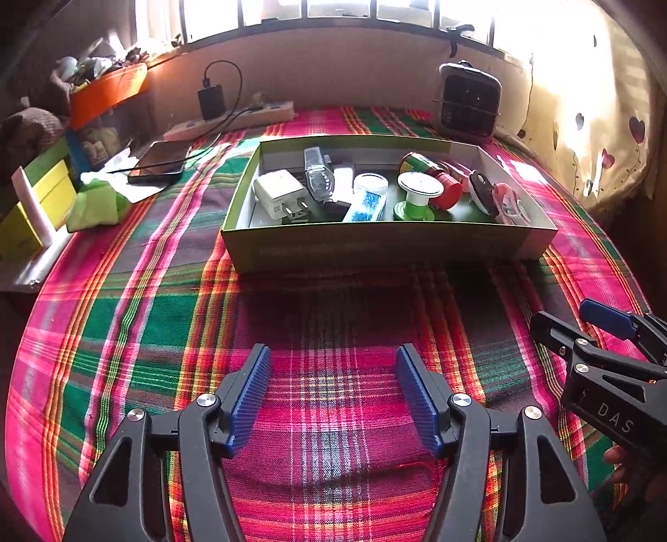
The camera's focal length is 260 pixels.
> Find the depth of the plugged charger near (212, 103). Measure in millimeters. A rough figure will do. Don't use digits.
three hundred fifty-one millimetres
> Compare the depth of the blue container near (365, 209) and the small heater near (469, 104). Which is farther?
the small heater
> what is distance of the shallow green box near (375, 250) to the camera
Measure in millimeters. A rough figure will do. Don't use digits.
one hundred fifty millimetres
> Give me the range from the camera to the red-capped jar near (450, 191). Measure in millimeters. A rough figure will do. Don't use digits.
one hundred eighty-one millimetres
> Let me know the depth of the point at (212, 386). Measure in millimeters. A rough figure will do. Don't use digits.
one hundred thirteen millimetres
> Find the distance between the white charger near (277, 194) and the camera. Measure in millimeters. A rough figure will do. Don't use digits.
one hundred seventy-eight millimetres
> How far is the phone near (159, 163) from me, looking through this camera, in millimeters? A rough figure will do. Don't use digits.
two hundred fifty-five millimetres
> what's the real distance the shallow green box near (375, 250) to the white charger near (277, 194)
Measure in millimeters. A rough figure will do. Don't use digits.
eighty-five millimetres
